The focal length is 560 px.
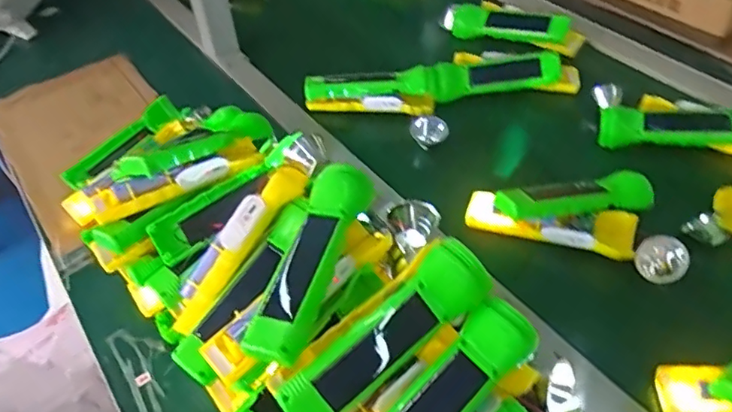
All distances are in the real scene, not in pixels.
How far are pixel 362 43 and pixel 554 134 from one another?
1.604 feet

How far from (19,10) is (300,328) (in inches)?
31.62

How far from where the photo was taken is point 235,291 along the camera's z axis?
45.8 centimetres

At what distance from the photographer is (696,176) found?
2.135 ft

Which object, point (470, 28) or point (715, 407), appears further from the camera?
point (470, 28)

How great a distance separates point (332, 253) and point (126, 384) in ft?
0.734

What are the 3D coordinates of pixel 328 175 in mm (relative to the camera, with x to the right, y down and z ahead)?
(-30, -25, 454)

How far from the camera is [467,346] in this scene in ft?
1.270

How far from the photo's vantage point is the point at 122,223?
0.508 meters

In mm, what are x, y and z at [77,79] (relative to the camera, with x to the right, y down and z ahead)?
(-408, -179, 796)

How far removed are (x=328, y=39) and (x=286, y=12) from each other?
0.301ft

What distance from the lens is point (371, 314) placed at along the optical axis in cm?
39.0

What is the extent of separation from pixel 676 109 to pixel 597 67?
0.489 ft

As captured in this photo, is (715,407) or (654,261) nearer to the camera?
(715,407)

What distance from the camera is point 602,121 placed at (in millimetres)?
650

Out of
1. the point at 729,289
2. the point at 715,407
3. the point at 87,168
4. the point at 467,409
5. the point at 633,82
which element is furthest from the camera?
the point at 633,82

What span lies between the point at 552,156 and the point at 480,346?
363 mm

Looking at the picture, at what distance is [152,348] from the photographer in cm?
51.2

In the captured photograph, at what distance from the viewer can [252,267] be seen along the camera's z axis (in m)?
0.464

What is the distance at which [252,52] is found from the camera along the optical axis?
1.038 meters

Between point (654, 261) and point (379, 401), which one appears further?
point (654, 261)

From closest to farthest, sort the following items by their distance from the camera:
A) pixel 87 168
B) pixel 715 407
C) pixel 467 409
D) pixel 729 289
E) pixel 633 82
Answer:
pixel 467 409 → pixel 715 407 → pixel 729 289 → pixel 87 168 → pixel 633 82

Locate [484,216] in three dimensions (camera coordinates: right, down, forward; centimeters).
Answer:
(12.3, 1.1, 58.4)
